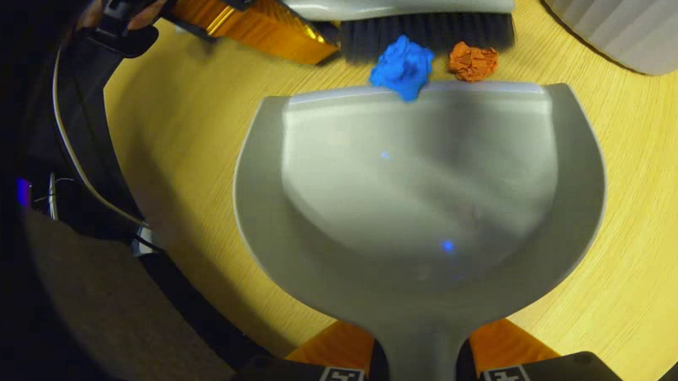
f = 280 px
Say whether point (474, 82) is located less than 20 centimeters from the camera that shot this. yes
Say whether the dustpan @ (418, 195) is located less than 13 centimeters from the camera that shot this. no
Say whether the orange wad @ (474, 61) is located less than 30 centimeters from the camera that shot this. yes
Say whether point (589, 43) is located less than 5.9 centimeters from the camera that shot this. no
Say whether point (329, 135) is located less than 9 centimeters from the camera that shot this. no
Say whether point (579, 235) is located less than 4 centimeters from the camera that shot this. no
Which is the closer of the two, point (326, 64) or point (565, 322)? Point (565, 322), by the look of it.
Distance of point (604, 89) from the lens? Around 12.5 centimeters.
